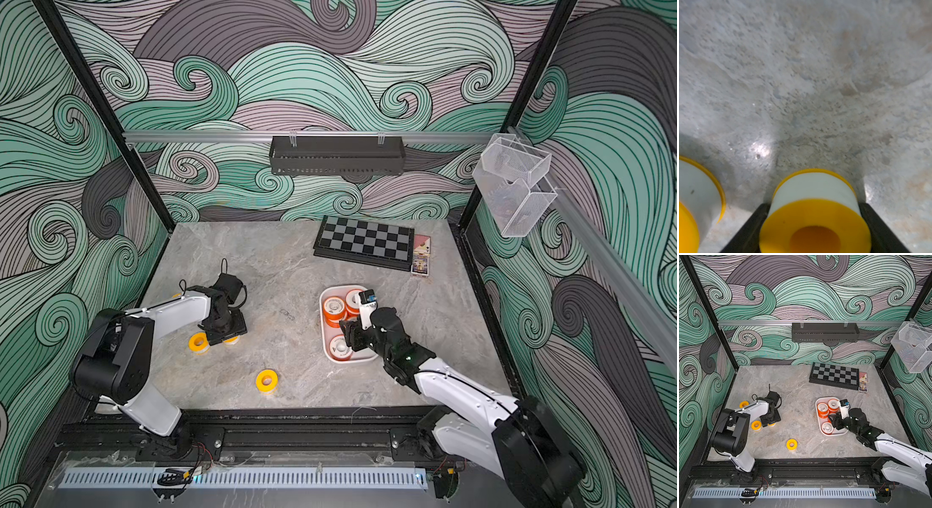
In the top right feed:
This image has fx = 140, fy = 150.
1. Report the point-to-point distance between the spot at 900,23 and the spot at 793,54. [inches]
roughly 2.1 inches
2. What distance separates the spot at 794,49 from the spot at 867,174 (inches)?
roughly 3.2 inches
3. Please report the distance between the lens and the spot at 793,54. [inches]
roughly 2.8 inches
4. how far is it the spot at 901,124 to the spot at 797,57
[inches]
roughly 2.6 inches
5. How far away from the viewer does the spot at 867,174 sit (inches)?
roughly 3.4 inches
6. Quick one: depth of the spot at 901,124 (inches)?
roughly 3.0 inches
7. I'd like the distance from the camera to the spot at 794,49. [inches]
roughly 2.8 inches
